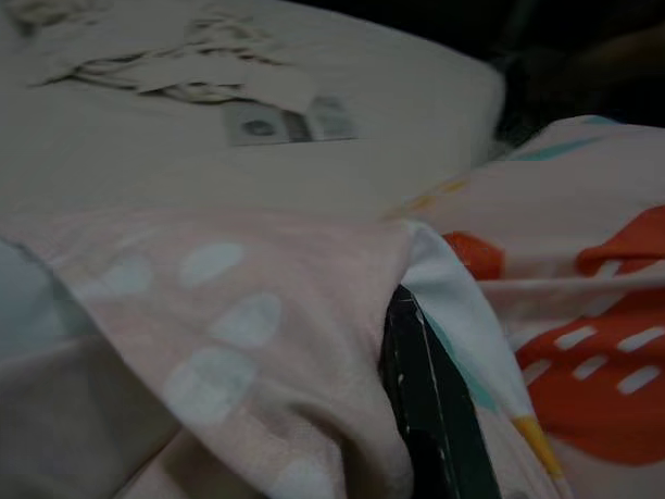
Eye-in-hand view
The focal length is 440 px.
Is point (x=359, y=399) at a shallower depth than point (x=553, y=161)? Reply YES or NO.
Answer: YES
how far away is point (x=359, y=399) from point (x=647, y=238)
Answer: About 0.149 m
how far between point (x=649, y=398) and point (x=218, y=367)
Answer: About 0.152 m
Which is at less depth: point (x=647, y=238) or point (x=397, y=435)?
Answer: Point (x=397, y=435)
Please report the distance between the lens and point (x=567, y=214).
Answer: About 0.189 m
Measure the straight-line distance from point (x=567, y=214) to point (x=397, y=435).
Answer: About 0.157 m
